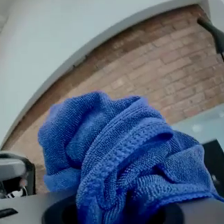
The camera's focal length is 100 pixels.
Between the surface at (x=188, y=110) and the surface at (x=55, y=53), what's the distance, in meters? 0.966 meters
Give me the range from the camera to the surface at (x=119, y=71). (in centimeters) 68.4 centimeters
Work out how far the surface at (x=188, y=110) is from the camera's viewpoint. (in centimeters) 57.2 centimeters
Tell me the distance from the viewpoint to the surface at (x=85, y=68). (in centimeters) 75.8 centimeters
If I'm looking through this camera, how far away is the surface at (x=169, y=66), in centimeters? 57.9 centimeters
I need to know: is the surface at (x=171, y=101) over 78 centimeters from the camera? no
